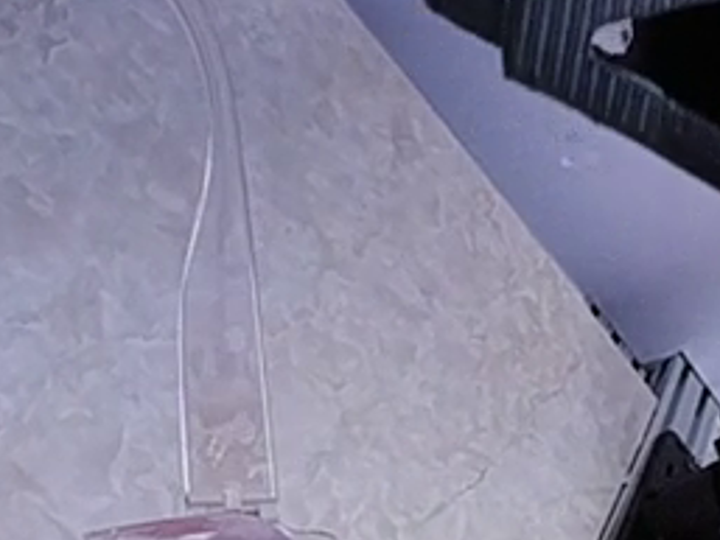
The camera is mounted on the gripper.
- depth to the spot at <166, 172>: 53 centimeters
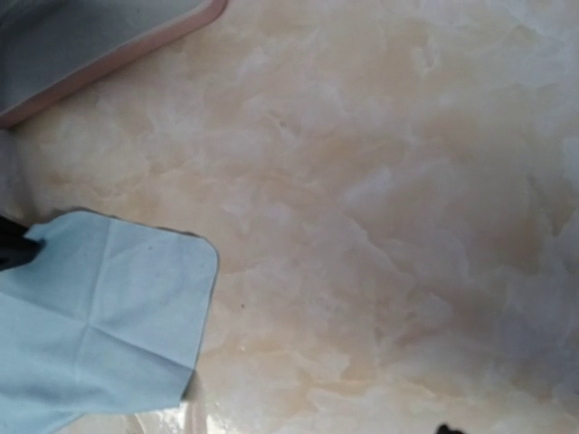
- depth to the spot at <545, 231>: 17 centimeters
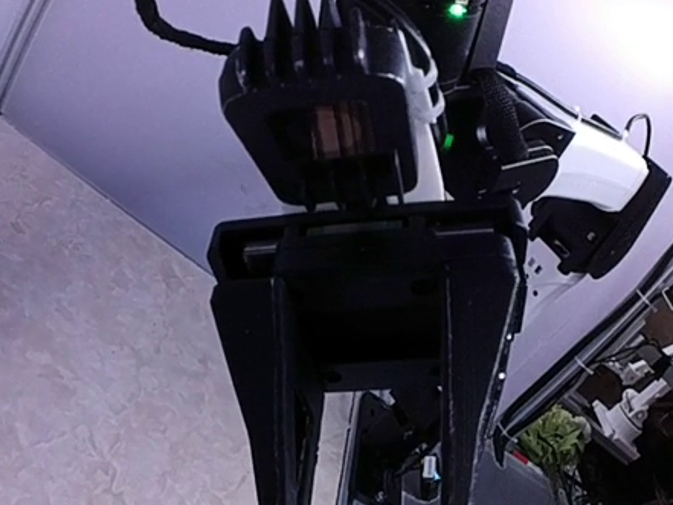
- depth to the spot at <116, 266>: 61 centimeters
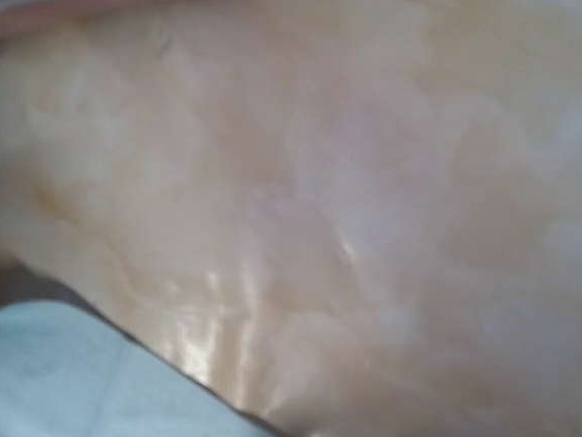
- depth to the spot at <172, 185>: 11 centimeters
